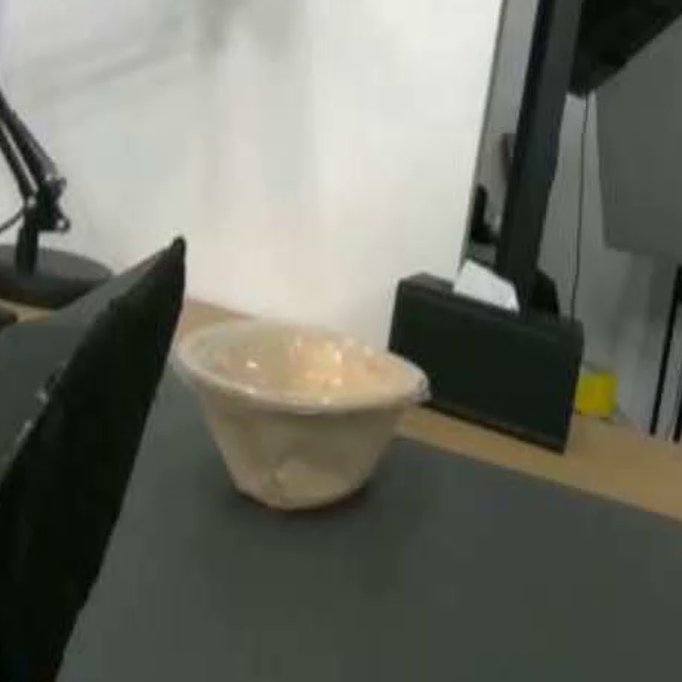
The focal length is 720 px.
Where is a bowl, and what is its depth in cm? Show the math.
Position in the image: (298, 407)
Opposite edges: (179, 373), (385, 451)
Apparent size = √((385 - 179)² + (451 - 373)²) = 220 px
Real size ≈ 14.3 cm
Depth = focal length · real size / apparent size = 720 · 14.3 / 220 = 46.8 cm
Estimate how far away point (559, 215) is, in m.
3.026
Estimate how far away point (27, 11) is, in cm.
99.2
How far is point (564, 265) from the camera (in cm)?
303.9
